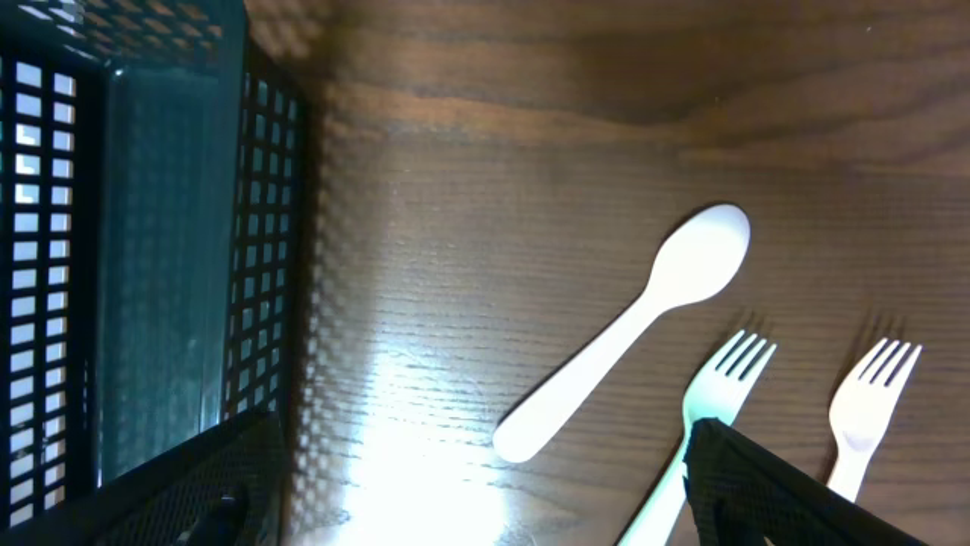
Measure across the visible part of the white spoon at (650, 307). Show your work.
Physical size ≈ 16.2 cm
Endpoints: (502, 456), (744, 214)
Size in pixels = √((744 - 502)² + (456 - 214)²) = 342 px
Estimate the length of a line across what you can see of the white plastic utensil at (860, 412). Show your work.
Physical size ≈ 2.6 cm
Endpoints: (832, 400), (888, 424)
Size in pixels = √((888 - 832)² + (424 - 400)²) = 61 px
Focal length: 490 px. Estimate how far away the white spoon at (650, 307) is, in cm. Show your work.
Depth = focal length · physical size / size in pixels = 490 · 16.2 / 342 = 23.2 cm
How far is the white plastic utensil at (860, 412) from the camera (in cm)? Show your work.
Depth = focal length · physical size / size in pixels = 490 · 2.6 / 61 = 20.9 cm
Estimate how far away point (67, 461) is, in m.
0.242
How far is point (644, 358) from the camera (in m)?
0.235
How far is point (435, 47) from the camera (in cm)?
22.7
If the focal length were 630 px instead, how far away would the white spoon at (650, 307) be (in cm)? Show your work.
Depth = focal length · physical size / size in pixels = 630 · 16.2 / 342 = 29.8 cm
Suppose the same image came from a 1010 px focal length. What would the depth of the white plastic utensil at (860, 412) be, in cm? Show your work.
Depth = focal length · physical size / size in pixels = 1010 · 2.6 / 61 = 43.0 cm
